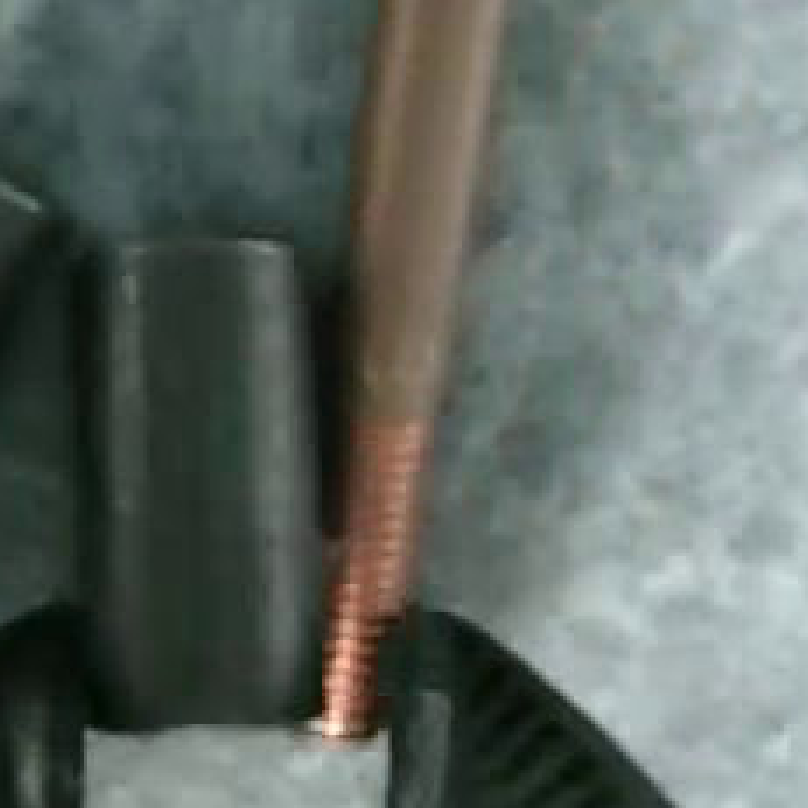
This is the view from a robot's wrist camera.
Measure the width of the black tube sleeve from the image. Give it in inches. Answer: 0.6
How long is it, the black tube sleeve, in inches? Answer: 1.3
How far back from the lens is the black tube sleeve, in inches? Answer: 4.2
Can you measure the black tube sleeve at x=201, y=477 to the copper bolt at x=428, y=117, in inches? Answer: 1.2
How far away does the copper bolt sit from the point where this was shot, in inches? Answer: 4.5
